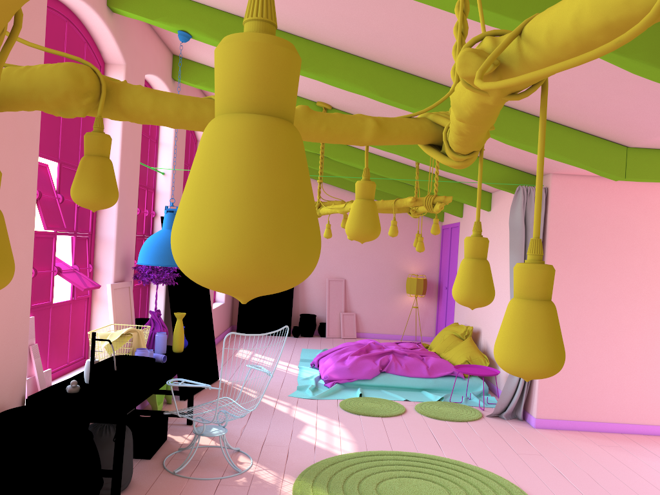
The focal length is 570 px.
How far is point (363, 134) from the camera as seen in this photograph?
152cm

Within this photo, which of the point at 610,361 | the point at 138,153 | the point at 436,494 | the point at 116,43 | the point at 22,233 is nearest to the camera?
the point at 22,233

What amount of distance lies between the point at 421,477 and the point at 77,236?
143 inches

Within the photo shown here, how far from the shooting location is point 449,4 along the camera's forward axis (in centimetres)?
287

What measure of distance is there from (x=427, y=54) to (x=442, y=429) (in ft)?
13.2

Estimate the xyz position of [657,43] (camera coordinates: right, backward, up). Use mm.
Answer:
(1611, -2816, 1037)

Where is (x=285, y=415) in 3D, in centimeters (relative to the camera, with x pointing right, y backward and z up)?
(-50, -649, -183)

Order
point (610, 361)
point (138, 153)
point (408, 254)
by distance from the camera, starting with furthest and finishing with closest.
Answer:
point (408, 254), point (610, 361), point (138, 153)

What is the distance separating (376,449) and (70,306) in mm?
3114

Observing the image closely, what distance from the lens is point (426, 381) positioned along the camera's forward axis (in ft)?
26.2

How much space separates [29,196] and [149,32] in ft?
9.60

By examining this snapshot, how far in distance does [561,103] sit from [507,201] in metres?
3.78

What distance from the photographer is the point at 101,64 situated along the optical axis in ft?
17.3

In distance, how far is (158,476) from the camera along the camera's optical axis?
4617 mm

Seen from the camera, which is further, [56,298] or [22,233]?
[56,298]

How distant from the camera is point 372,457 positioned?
5.16m

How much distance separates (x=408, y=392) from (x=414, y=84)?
15.0 feet

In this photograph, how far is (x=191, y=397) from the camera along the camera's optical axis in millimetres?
5912

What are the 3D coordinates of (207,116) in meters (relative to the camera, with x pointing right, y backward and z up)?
(-0.29, -1.37, 0.33)

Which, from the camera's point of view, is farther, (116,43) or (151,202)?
(151,202)

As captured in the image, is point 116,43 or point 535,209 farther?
point 116,43

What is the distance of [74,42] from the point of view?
4.74 m

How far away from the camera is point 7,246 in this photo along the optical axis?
753 millimetres
